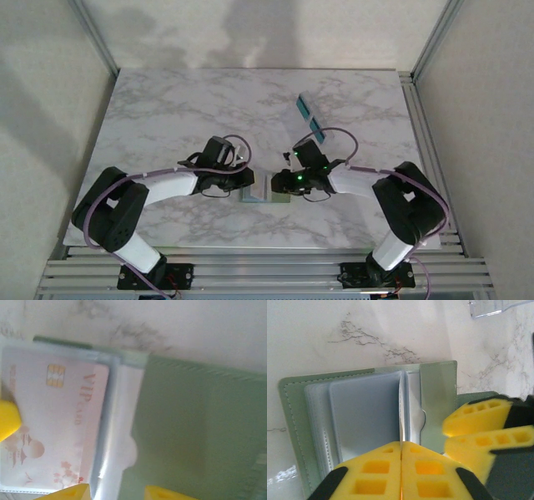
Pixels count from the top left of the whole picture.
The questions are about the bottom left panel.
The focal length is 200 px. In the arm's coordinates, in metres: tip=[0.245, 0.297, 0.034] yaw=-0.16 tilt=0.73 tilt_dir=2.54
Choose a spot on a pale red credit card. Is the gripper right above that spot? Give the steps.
Pale red credit card: at (52, 422)
Spot straight below the gripper: (134, 483)
Offset right in the image ≈ -0.042 m
Offset up in the image ≈ 0.031 m
Image right, in the arm's axes = (cos(yaw), sin(yaw)) = (cos(-0.16), sin(-0.16)) = (0.987, -0.159)
Image up, in the arm's axes = (-sin(yaw), cos(yaw)) = (0.159, 0.987)
Move = offset right × image right + offset up × image up = -0.042 × (0.987, -0.159) + 0.031 × (0.159, 0.987) = (-0.037, 0.037) m
New position = tip + move = (0.245, 0.297) + (-0.037, 0.037) = (0.208, 0.334) m
Distance to move = √((-0.037)² + 0.037²) = 0.052 m
Lined up (within 0.02 m)? 0.052 ≥ 0.02, so no
